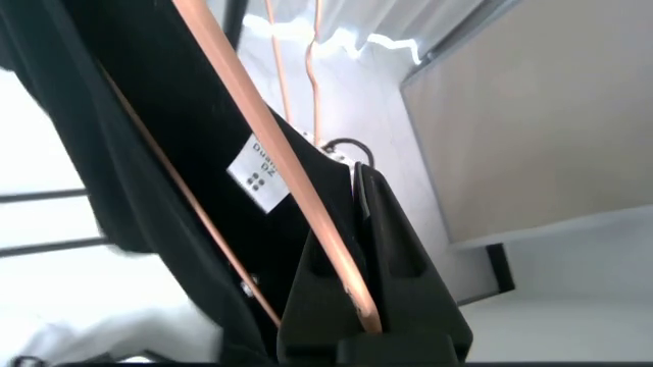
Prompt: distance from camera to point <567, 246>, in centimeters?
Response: Point <567, 246> sits about 117.4cm away.

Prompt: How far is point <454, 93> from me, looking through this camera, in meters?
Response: Close to 1.376m.

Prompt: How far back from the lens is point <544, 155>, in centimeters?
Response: Looks like 110.2cm.

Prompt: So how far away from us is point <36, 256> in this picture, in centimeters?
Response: I'd estimate 89.8cm.

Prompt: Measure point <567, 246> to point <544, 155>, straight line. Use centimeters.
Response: Straight line: 35.5cm.

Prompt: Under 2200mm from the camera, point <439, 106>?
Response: yes

